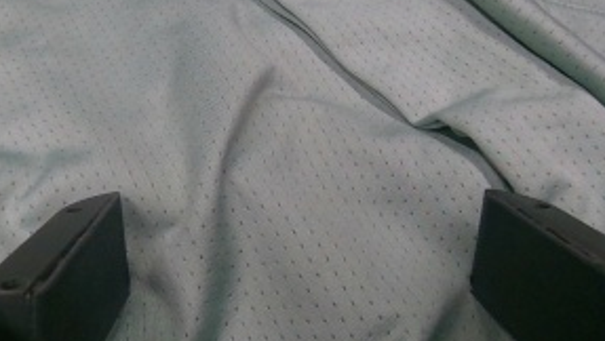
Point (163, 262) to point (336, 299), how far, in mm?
47 mm.
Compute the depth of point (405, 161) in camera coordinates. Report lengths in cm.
13.9 cm.
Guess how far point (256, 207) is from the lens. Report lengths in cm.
13.2 cm.
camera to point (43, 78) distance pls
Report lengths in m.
0.146 m.
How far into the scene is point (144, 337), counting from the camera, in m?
0.098 m.
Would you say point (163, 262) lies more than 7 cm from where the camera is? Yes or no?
Yes.
